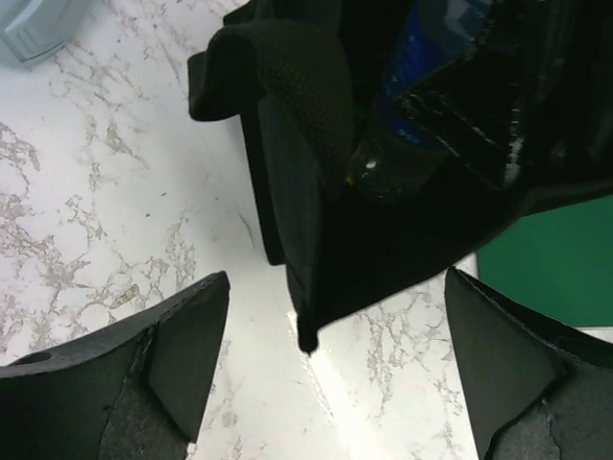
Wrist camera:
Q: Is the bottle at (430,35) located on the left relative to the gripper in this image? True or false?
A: False.
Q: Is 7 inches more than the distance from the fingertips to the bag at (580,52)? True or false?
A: True.
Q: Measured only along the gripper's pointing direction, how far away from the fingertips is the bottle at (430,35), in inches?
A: 4 inches ahead.
